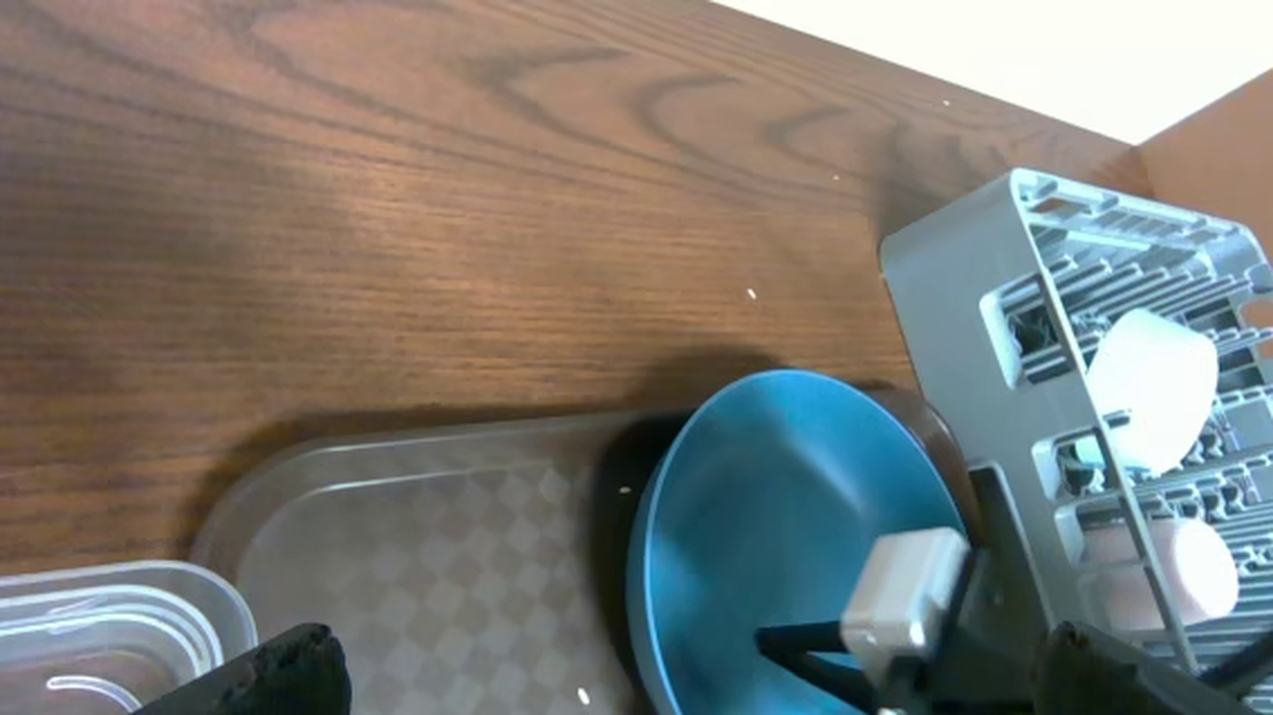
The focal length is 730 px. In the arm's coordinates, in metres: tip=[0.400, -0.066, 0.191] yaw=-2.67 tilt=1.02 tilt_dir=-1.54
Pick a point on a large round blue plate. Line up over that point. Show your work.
Large round blue plate: pixel (798, 474)
Spot straight below the gripper: (348, 699)
Gap right in the image ≈ 0.201 m
Gap up in the image ≈ 0.116 m
Image right, in the arm's axes = (cos(yaw), sin(yaw)) = (cos(-2.67), sin(-2.67)) = (-0.891, -0.454)
Image up, in the arm's axes = (-sin(yaw), cos(yaw)) = (0.454, -0.891)
Move = gap right · image right + gap up · image up = 0.201 · (-0.891, -0.454) + 0.116 · (0.454, -0.891) = (-0.126, -0.195) m
Target = tip + move = (0.400, -0.066) + (-0.126, -0.195) = (0.274, -0.261) m
Length of the move = √((-0.126)² + (-0.195)²) = 0.232 m
Lined up already (within 0.02 m)? 0.232 ≥ 0.02, so no
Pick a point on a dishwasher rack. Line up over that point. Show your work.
Dishwasher rack: pixel (998, 373)
Spot straight below the gripper: (348, 699)
Gap right in the image ≈ 0.328 m
Gap up in the image ≈ 0.195 m
Image right, in the arm's axes = (cos(yaw), sin(yaw)) = (cos(-2.67), sin(-2.67)) = (-0.891, -0.454)
Image up, in the arm's axes = (-sin(yaw), cos(yaw)) = (0.454, -0.891)
Move = gap right · image right + gap up · image up = 0.328 · (-0.891, -0.454) + 0.195 · (0.454, -0.891) = (-0.204, -0.323) m
Target = tip + move = (0.400, -0.066) + (-0.204, -0.323) = (0.196, -0.389) m
Length of the move = √((-0.204)² + (-0.323)²) = 0.382 m
Lined up already (within 0.02 m)? 0.382 ≥ 0.02, so no
